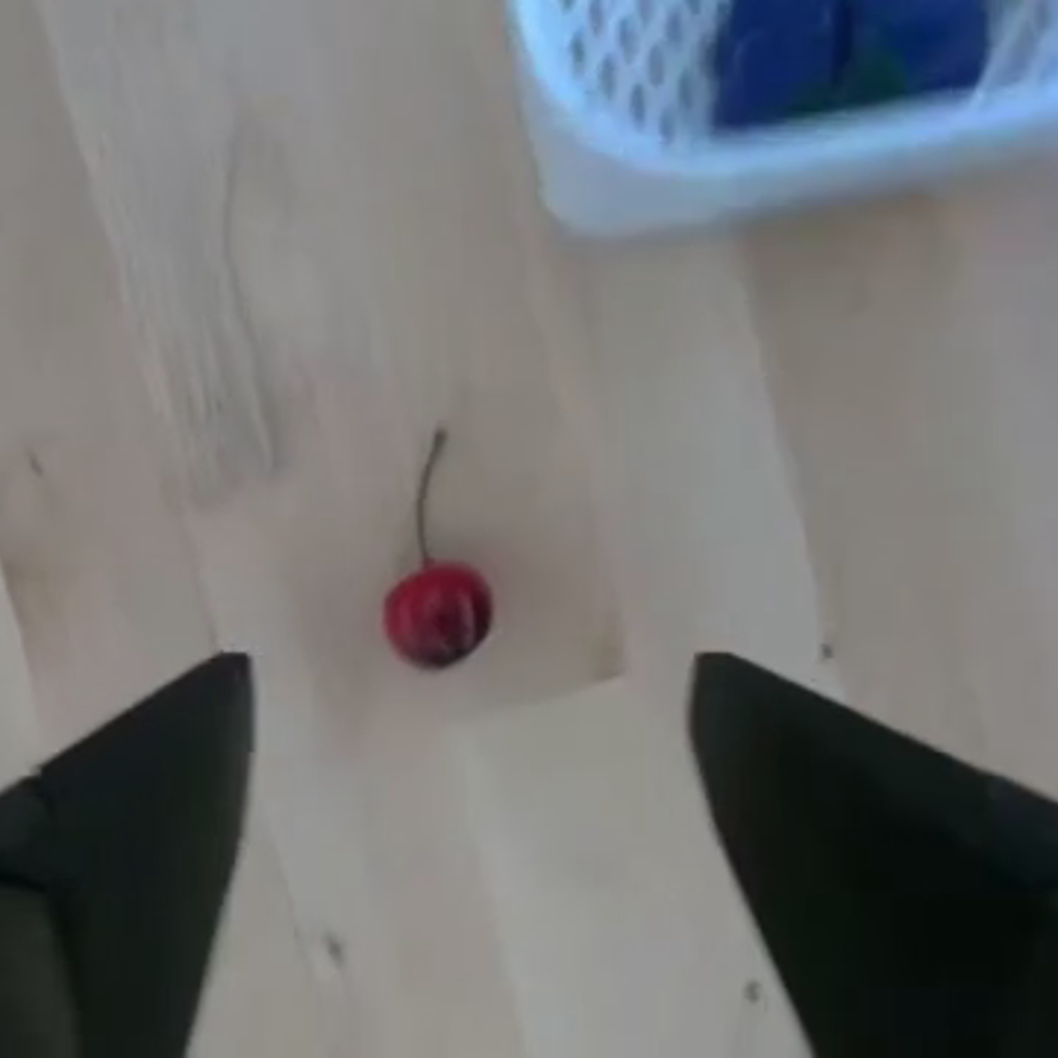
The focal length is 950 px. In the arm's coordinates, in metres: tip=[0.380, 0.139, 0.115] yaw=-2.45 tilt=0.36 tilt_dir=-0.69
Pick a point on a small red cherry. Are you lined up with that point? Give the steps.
Small red cherry: pixel (436, 615)
Where the gripper would land: (477, 627)
Gap right in the picture ≈ -0.009 m
Gap up in the picture ≈ 0.003 m
Picture right, in the arm's axes = (cos(yaw), sin(yaw)) = (cos(-2.45), sin(-2.45)) = (-0.770, -0.638)
Picture up, in the arm's axes = (-sin(yaw), cos(yaw)) = (0.638, -0.770)
Move = gap right · picture right + gap up · picture up = -0.009 · (-0.770, -0.638) + 0.003 · (0.638, -0.770) = (0.009, 0.003) m
Goal = tip + move = (0.380, 0.139) + (0.009, 0.003) = (0.389, 0.142) m
Distance to move = √(0.009² + 0.003²) = 0.009 m
Lined up (within 0.02 m)? 0.009 < 0.02, so yes
